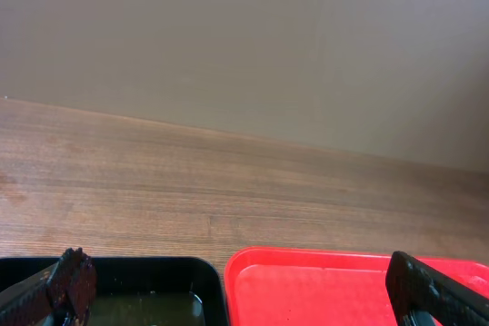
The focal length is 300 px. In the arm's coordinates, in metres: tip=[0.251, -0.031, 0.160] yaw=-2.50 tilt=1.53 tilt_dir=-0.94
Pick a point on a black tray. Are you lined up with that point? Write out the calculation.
Black tray: pixel (152, 278)
Going straight down, the gripper lands: below the picture
Offset right in the picture ≈ -0.041 m
Offset up in the picture ≈ 0.113 m
Picture right, in the arm's axes = (cos(yaw), sin(yaw)) = (cos(-2.50), sin(-2.50)) = (-0.801, -0.598)
Picture up, in the arm's axes = (-sin(yaw), cos(yaw)) = (0.598, -0.801)
Move = offset right · picture right + offset up · picture up = -0.041 · (-0.801, -0.598) + 0.113 · (0.598, -0.801) = (0.100, -0.066) m
Goal = tip + move = (0.251, -0.031) + (0.100, -0.066) = (0.351, -0.097) m
Distance to move = √(0.100² + (-0.066)²) = 0.120 m
Lined up (within 0.02 m)? 0.120 ≥ 0.02, so no
